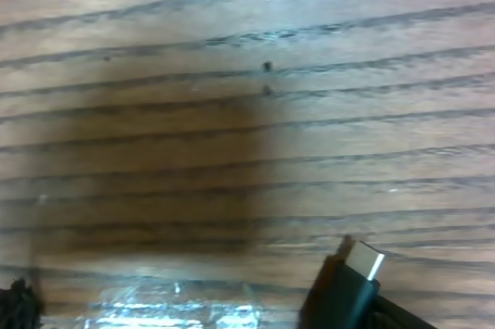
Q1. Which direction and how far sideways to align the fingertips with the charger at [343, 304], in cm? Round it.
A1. Right: 4 centimeters.

